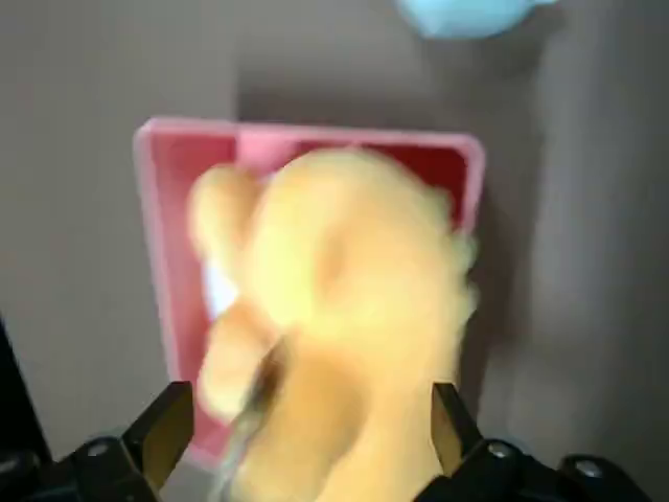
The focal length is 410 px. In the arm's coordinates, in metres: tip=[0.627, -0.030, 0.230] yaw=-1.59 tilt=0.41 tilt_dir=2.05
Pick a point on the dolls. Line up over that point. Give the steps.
Dolls: pixel (345, 272)
Going straight down, the gripper lands at: (359, 326)
Error right in the image: about -0.011 m
Error up in the image: about 0.023 m
Image right, in the arm's axes = (cos(yaw), sin(yaw)) = (cos(-1.59), sin(-1.59)) = (-0.019, -1.000)
Image up, in the arm's axes = (-sin(yaw), cos(yaw)) = (1.000, -0.019)
Move = error right * image right + error up * image up = -0.011 * (-0.019, -1.000) + 0.023 * (1.000, -0.019) = (0.023, 0.011) m
Goal = tip + move = (0.627, -0.030) + (0.023, 0.011) = (0.650, -0.019) m
Distance to move = sqrt(0.023^2 + 0.011^2) = 0.025 m
Already lined up (within 0.02 m)? 0.025 >= 0.02, so no
